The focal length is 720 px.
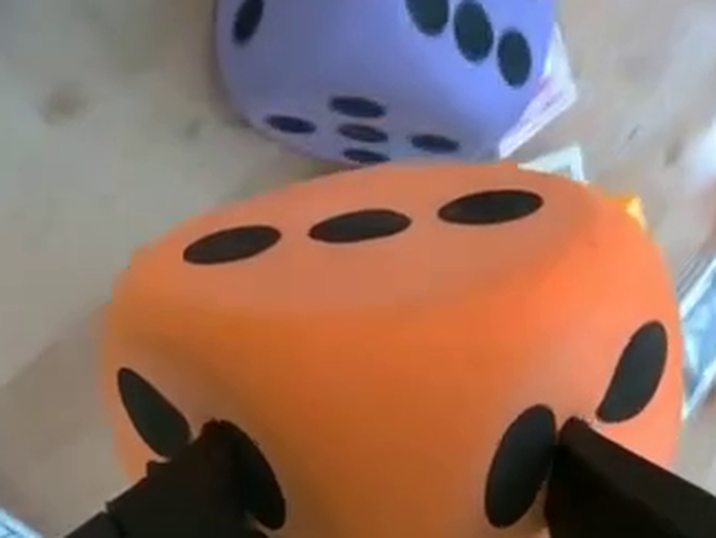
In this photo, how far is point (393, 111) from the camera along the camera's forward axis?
0.209 meters

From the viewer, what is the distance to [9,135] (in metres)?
0.197

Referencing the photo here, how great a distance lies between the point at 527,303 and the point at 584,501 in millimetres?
25

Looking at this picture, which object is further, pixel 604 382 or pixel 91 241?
pixel 91 241

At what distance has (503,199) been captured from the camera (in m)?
0.118

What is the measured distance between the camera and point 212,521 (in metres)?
0.076

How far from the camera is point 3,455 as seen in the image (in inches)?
7.70

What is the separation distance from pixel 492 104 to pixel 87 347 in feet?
0.460

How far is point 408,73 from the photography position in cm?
19.5

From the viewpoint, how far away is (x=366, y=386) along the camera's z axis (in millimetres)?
86

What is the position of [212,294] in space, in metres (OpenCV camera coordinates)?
(-0.021, 0.004, 0.102)

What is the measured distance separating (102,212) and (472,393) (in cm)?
16.1

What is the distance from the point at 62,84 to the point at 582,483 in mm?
183

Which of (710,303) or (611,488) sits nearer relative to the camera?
(611,488)

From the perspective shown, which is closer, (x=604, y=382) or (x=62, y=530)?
(x=604, y=382)

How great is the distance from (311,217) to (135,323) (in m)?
0.034

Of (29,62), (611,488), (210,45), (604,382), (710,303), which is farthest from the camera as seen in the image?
(710,303)

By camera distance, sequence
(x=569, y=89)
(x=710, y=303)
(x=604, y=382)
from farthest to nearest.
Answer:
(x=710, y=303), (x=569, y=89), (x=604, y=382)

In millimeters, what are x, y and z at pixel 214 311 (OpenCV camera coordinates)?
(-20, 6, 99)

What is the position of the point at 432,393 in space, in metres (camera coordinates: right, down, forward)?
(0.009, 0.015, 0.085)

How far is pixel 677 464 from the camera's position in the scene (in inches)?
18.61

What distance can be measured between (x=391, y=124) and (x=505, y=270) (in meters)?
0.132

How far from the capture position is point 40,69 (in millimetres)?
203
